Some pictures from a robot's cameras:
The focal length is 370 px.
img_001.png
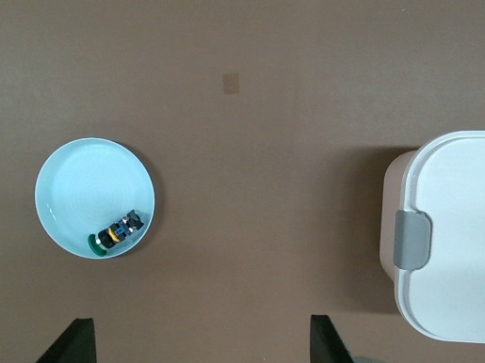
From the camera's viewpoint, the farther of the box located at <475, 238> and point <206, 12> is point <206, 12>.
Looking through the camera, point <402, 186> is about 398 mm away.
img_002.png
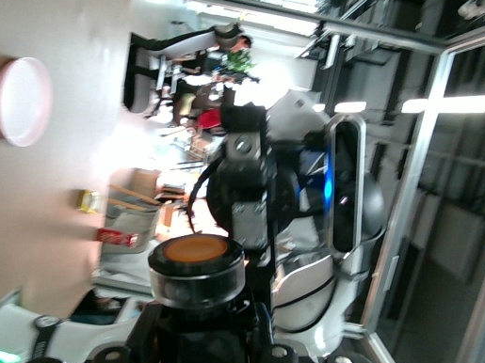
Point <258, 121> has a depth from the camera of 253 mm.
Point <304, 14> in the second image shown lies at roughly 1276 mm from the camera.
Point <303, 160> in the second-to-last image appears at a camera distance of 542 mm.
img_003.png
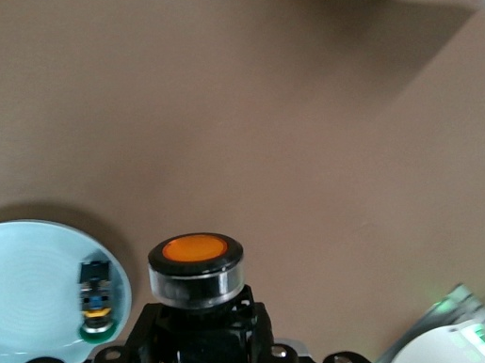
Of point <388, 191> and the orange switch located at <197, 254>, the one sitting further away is point <388, 191>.
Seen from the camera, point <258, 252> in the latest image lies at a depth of 406 mm.
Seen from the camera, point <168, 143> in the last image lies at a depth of 331 mm.
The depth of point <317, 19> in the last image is 323 mm.
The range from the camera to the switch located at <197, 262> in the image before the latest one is 133 mm.
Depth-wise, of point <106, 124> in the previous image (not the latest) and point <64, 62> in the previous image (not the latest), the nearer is point <64, 62> in the previous image (not the latest).
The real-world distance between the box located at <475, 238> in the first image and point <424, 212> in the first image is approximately 62 mm.
